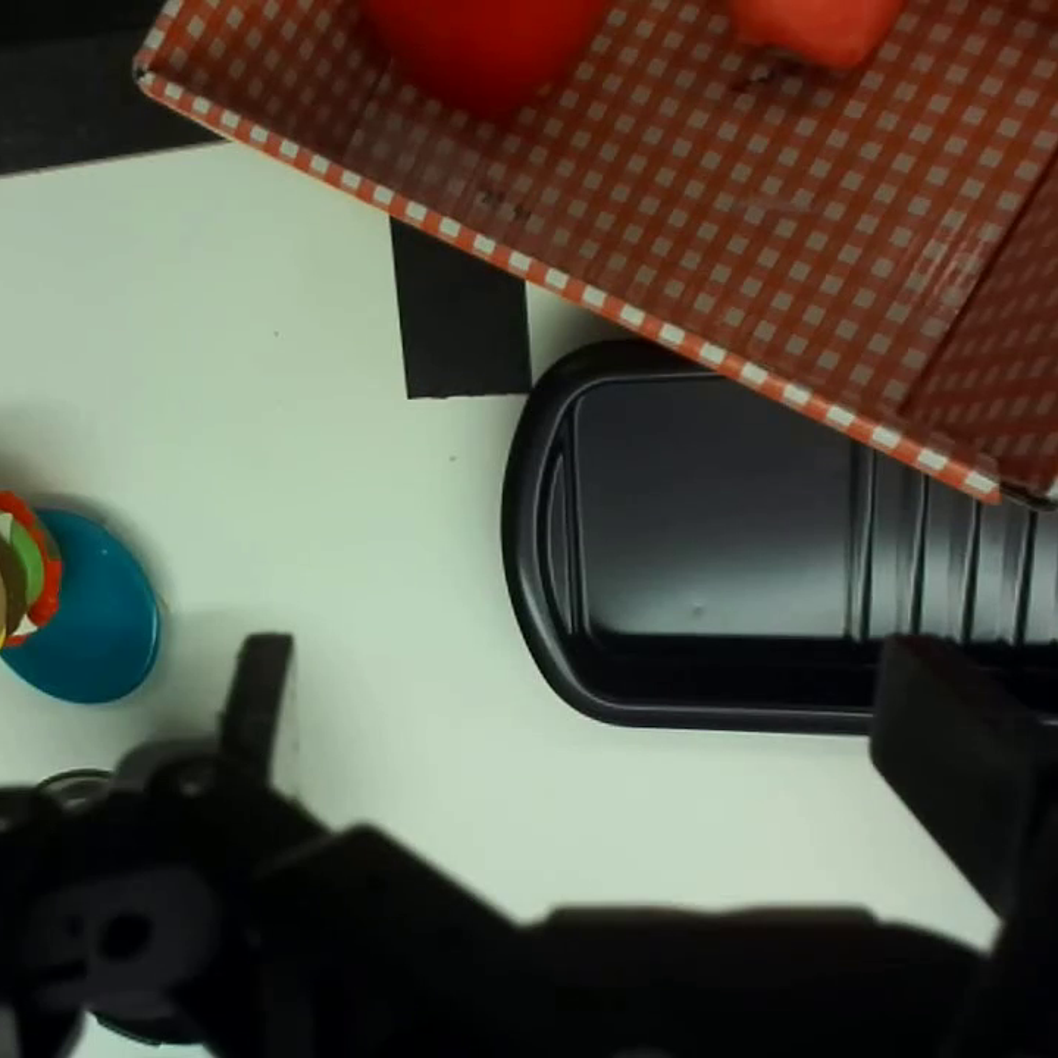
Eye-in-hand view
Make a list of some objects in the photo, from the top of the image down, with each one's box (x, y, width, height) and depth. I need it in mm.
1. black tape strip: [391, 222, 141, 176], 417 mm
2. blue plate: [0, 508, 162, 196], 507 mm

